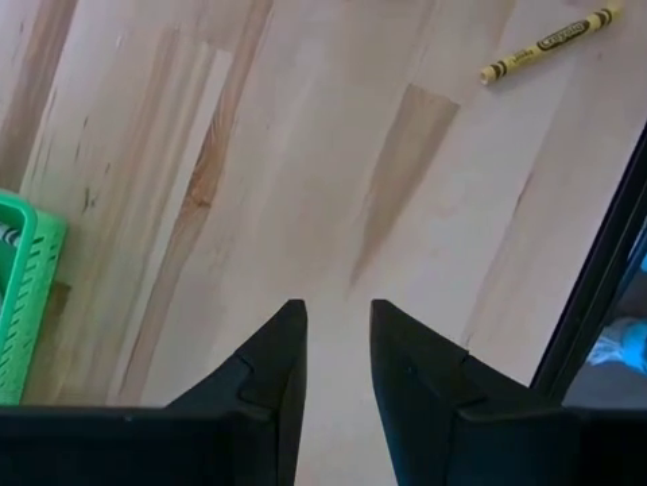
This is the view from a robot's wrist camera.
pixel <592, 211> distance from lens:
25.6 cm
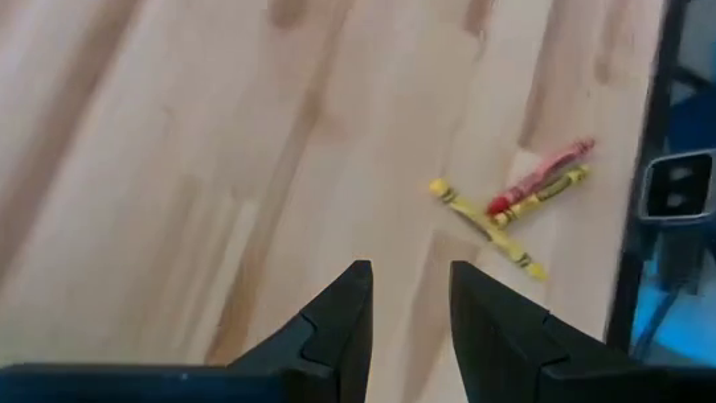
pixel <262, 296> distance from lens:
21.5 cm
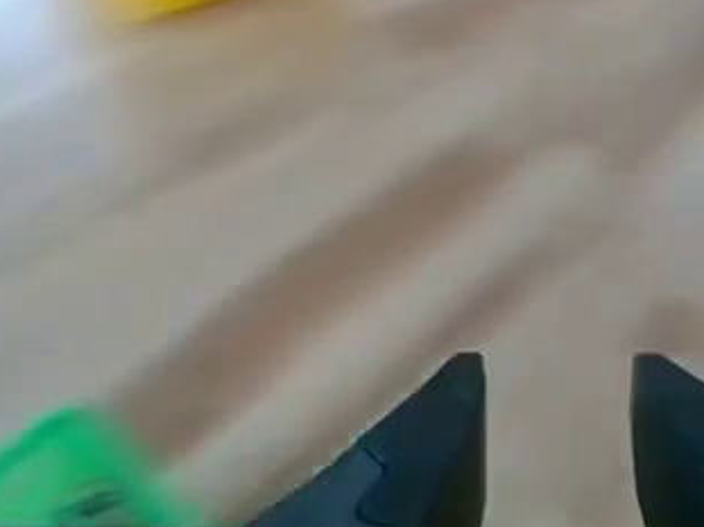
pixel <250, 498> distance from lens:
29.7 cm
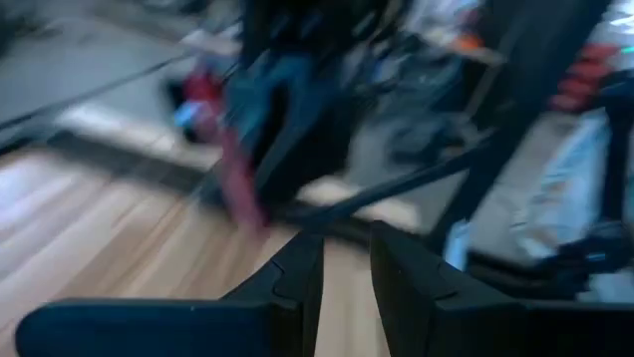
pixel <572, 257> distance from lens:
54.6 cm
